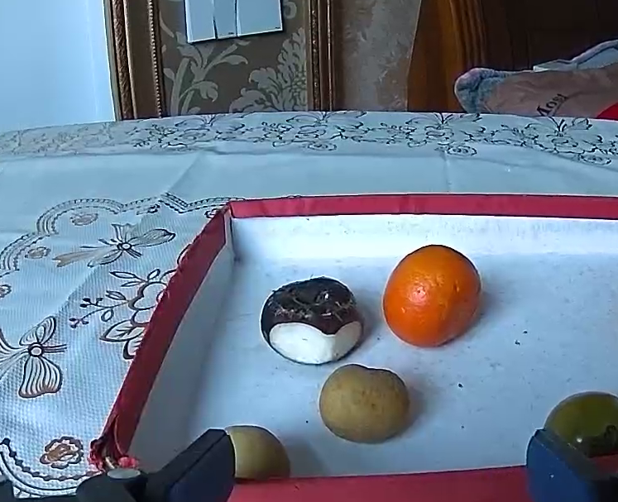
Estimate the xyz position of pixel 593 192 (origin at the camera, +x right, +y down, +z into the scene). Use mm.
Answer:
(209, -46, 424)

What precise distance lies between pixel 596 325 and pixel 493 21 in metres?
1.093

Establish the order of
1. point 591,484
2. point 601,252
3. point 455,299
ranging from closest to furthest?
point 591,484
point 455,299
point 601,252

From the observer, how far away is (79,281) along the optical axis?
338 mm

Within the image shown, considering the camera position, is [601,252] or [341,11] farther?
[341,11]

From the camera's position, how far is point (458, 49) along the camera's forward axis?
45.46 inches

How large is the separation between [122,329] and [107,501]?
0.211 m

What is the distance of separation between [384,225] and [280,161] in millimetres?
190

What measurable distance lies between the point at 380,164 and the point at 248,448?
33.6 cm

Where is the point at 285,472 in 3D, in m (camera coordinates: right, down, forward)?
(-0.009, 0.069, 0.187)

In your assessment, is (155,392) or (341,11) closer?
(155,392)

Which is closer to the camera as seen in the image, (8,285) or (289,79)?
(8,285)

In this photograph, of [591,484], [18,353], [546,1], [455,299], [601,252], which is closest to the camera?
[591,484]

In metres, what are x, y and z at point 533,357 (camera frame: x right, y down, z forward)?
(0.096, 0.045, 0.251)

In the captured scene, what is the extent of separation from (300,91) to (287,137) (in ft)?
1.798

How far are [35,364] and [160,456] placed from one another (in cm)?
10.1

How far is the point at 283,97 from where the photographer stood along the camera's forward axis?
3.525 feet

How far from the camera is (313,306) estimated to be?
0.834 ft

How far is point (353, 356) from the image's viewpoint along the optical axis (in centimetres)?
26.2

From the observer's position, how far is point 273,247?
33.7 cm

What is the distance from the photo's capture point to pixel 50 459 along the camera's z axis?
0.212m

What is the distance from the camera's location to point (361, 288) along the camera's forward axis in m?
0.310

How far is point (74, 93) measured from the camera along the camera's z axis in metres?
0.889
